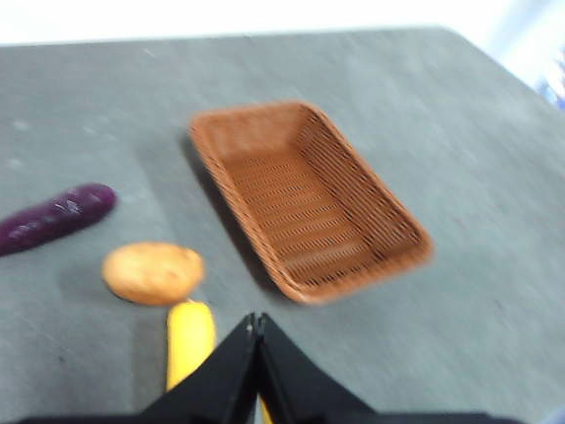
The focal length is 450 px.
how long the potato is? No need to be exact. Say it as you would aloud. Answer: Ninety-two millimetres.
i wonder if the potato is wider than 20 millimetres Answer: Yes.
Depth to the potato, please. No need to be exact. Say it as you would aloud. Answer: Four hundred ten millimetres.
